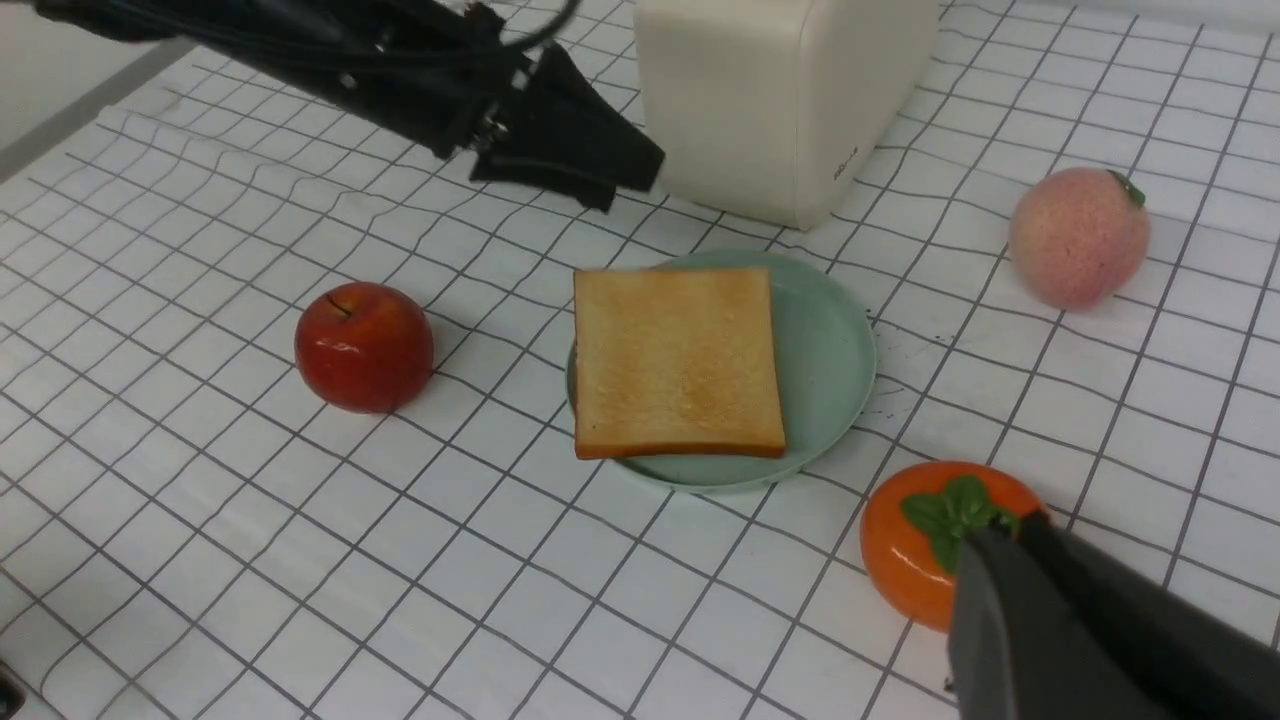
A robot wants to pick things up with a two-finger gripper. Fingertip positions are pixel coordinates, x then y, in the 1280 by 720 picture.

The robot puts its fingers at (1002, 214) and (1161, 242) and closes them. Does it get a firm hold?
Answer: Yes

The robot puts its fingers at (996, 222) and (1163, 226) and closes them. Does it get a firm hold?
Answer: Yes

